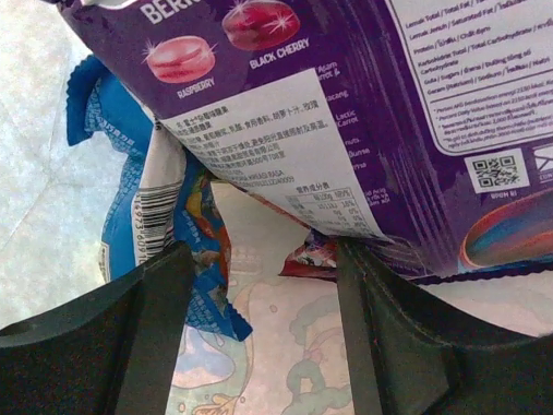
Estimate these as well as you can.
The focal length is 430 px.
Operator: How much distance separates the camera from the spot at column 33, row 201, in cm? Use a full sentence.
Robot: Along the camera's viewing axis, the spot at column 33, row 201 is 25 centimetres out.
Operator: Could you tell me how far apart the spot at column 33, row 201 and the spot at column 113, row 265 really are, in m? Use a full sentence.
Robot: As the crow flies, the spot at column 33, row 201 to the spot at column 113, row 265 is 0.15 metres.
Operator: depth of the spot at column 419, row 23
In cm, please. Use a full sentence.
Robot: The camera is separated from the spot at column 419, row 23 by 8 centimetres.
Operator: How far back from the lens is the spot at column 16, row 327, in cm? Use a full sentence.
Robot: The range from the camera to the spot at column 16, row 327 is 8 centimetres.
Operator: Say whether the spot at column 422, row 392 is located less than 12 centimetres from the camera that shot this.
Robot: Yes.
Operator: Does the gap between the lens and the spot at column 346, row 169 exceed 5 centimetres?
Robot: Yes.
